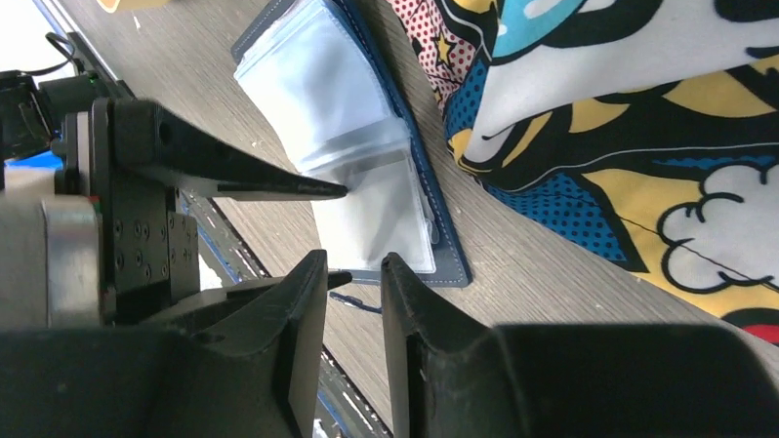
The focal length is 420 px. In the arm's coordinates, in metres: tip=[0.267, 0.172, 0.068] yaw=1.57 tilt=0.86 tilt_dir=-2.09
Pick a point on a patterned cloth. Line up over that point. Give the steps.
Patterned cloth: pixel (631, 162)
Going straight down, the gripper lands at: (452, 203)
Gap right in the picture ~ 0.064 m
Gap up in the picture ~ 0.039 m
Picture right, in the arm's axes = (cos(yaw), sin(yaw)) = (cos(1.57), sin(1.57)) = (0.001, 1.000)
Picture up, in the arm's axes = (-sin(yaw), cos(yaw)) = (-1.000, 0.001)
Move = gap right * picture right + gap up * picture up = 0.064 * (0.001, 1.000) + 0.039 * (-1.000, 0.001) = (-0.039, 0.064) m
Target = tip + move = (0.267, 0.172) + (-0.039, 0.064) = (0.228, 0.236) m
Length of the move = sqrt((-0.039)**2 + 0.064**2) = 0.075 m
Lined up before moving (within 0.02 m)? 0.075 >= 0.02, so no
